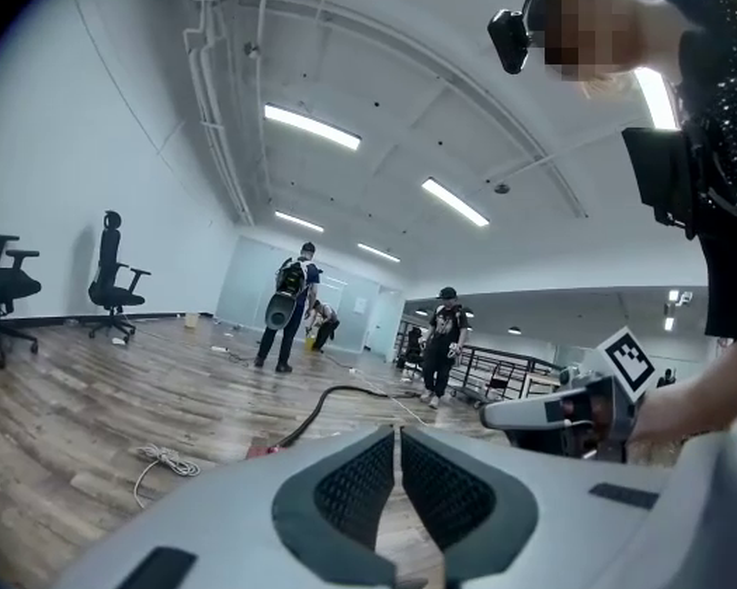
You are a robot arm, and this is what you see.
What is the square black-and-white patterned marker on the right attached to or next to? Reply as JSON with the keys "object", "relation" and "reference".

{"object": "square black-and-white marker", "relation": "next to", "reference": "hand-held gripper device"}

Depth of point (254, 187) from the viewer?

17.2 feet

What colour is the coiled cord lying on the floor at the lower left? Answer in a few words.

White

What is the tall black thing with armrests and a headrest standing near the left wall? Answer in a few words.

An office chair

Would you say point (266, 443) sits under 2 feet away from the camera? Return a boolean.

False

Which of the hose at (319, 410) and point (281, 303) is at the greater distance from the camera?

Point (281, 303)

